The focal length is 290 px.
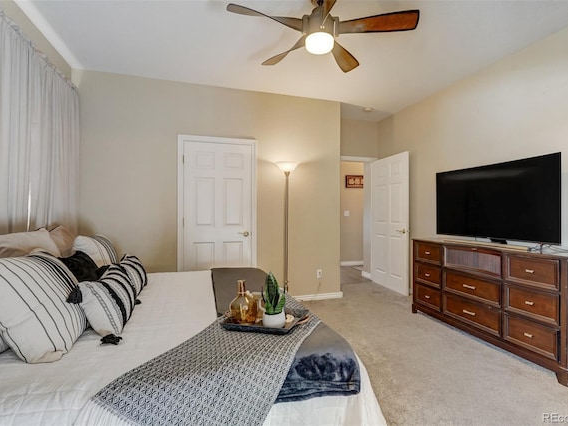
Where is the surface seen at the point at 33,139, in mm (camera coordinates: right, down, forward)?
(-1904, -559, 2233)

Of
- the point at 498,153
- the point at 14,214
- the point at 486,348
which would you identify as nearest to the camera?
the point at 14,214

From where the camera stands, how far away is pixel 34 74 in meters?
2.24

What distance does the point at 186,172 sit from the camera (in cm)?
347

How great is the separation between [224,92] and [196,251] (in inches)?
77.6

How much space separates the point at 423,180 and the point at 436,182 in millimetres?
498

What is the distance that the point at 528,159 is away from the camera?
2.46 meters

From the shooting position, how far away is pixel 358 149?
4889mm

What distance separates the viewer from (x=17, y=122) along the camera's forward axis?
6.54 ft

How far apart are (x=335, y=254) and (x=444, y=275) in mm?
1427

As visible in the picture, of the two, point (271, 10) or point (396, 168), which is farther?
point (396, 168)

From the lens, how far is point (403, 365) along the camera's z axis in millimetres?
2204

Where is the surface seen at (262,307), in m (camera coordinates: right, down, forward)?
(-0.10, 0.44, 1.37)

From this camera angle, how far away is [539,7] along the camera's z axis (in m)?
2.19

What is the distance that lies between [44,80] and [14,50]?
428mm

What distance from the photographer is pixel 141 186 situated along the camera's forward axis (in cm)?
333

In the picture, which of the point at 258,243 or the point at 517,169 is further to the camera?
the point at 258,243

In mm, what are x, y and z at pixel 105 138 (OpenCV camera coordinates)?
(-1969, -822, 3232)

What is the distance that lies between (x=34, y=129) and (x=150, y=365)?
2.23 meters

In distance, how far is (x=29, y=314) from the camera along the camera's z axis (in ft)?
3.55

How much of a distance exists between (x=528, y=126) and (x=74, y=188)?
14.8ft

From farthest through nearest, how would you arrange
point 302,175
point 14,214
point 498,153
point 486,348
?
point 302,175 > point 498,153 > point 486,348 > point 14,214

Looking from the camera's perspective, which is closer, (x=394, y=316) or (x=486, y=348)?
(x=486, y=348)
